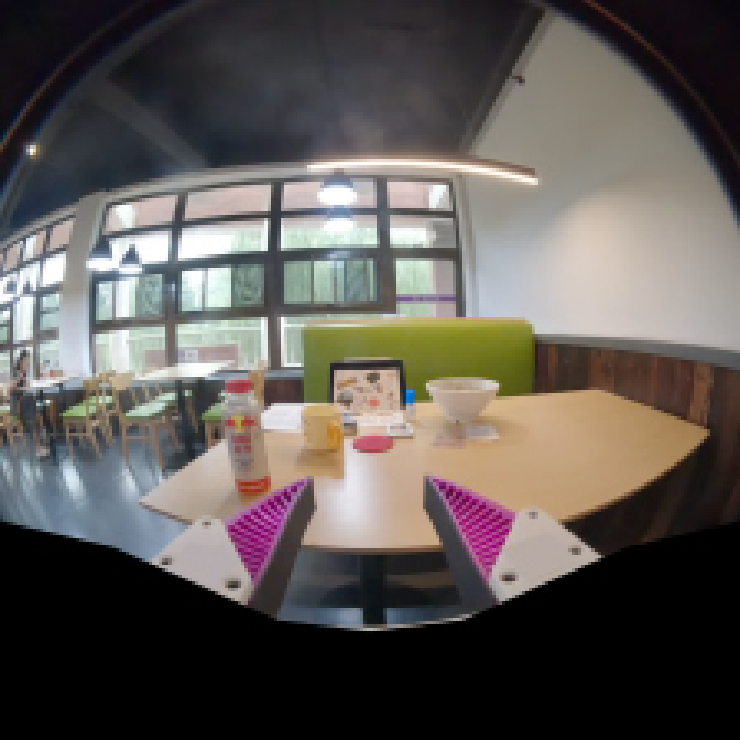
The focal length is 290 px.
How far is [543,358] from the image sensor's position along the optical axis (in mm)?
1426

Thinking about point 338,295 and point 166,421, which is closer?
point 166,421

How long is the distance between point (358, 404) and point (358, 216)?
2991 mm

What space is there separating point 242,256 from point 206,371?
64.27 inches

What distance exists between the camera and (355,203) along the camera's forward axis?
312.5 cm

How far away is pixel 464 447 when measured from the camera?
564mm

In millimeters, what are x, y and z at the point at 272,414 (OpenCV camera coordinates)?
(-307, 143, 850)

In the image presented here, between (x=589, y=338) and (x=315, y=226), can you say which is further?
(x=315, y=226)

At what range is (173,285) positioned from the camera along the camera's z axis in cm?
281.2

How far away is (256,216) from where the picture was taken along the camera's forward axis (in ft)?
9.675

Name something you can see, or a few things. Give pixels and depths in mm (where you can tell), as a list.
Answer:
- bowl [464,401]: 675 mm
- table [497,447]: 546 mm
- clear bottle [246,441]
- yellowish cup [322,427]: 569 mm

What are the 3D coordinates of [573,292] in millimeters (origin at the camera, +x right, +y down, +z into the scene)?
(1094, -413, 1244)

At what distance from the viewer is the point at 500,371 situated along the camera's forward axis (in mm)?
1485

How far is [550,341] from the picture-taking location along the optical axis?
4.418ft

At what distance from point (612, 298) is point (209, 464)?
1.517m

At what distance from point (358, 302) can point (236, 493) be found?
10.159ft

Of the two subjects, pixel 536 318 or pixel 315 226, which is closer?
pixel 536 318

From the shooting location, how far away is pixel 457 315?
343.7 cm
